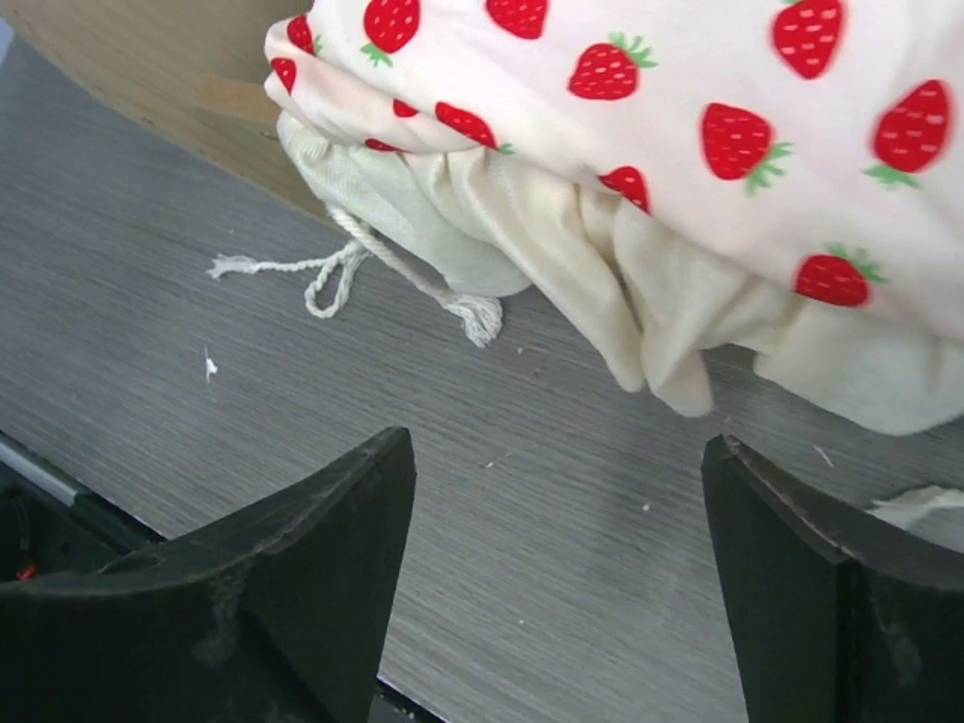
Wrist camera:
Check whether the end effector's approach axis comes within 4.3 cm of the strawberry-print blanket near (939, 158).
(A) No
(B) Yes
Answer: A
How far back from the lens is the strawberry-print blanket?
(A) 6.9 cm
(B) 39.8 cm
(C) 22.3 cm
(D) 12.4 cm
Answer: D
